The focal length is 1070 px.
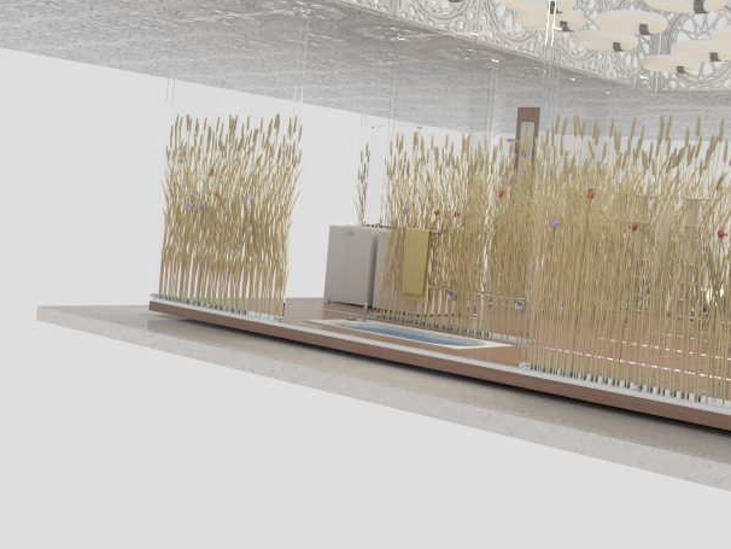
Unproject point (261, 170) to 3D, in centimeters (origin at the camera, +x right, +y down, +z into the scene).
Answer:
(-88, -88, 912)

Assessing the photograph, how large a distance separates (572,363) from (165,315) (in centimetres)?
470

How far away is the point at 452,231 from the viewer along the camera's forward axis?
9242mm

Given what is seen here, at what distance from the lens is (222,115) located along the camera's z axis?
9.50 meters

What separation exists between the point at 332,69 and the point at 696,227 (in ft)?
27.5

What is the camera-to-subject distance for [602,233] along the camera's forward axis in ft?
22.1

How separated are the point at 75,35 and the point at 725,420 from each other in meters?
9.59

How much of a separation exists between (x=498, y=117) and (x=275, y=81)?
1.91 m

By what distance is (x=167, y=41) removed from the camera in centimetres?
1280

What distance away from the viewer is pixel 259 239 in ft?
29.9

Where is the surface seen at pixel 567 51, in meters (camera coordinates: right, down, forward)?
(1.34, -1.48, 6.95)

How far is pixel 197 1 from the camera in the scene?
32.8 ft

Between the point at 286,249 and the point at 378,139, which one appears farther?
the point at 378,139

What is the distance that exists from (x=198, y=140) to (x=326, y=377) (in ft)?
10.4

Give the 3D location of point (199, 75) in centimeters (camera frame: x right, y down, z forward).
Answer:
(-150, -181, 974)

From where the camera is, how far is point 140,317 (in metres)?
9.96

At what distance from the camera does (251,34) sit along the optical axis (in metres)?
9.24

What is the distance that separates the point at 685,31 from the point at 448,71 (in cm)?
322

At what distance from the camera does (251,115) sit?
9222 millimetres

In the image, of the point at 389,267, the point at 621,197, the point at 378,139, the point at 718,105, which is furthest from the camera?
the point at 378,139

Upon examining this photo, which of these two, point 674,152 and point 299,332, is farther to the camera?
point 299,332

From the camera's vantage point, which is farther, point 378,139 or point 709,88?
point 378,139

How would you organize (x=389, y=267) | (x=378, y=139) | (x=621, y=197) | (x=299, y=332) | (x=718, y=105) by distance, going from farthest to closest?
(x=378, y=139)
(x=389, y=267)
(x=299, y=332)
(x=621, y=197)
(x=718, y=105)
